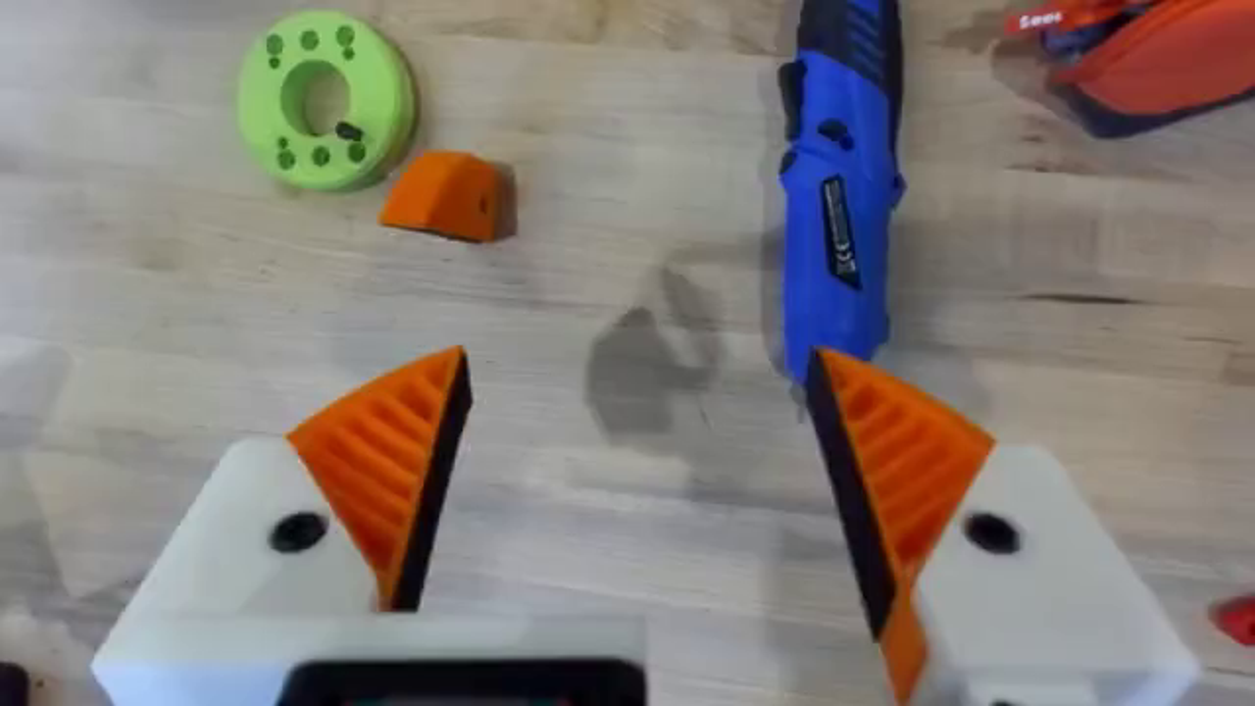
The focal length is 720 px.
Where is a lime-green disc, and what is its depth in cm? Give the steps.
Position in the image: (320, 42)
Endpoints: (238, 100), (414, 100)
Apparent span = 414 − 238 = 176 px
True span ≈ 9.0 cm
Distance = focal length × true span / apparent span = 720 × 9.0 / 176 = 36.8 cm
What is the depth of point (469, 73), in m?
0.37
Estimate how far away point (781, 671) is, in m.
0.37
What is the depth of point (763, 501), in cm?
36.8
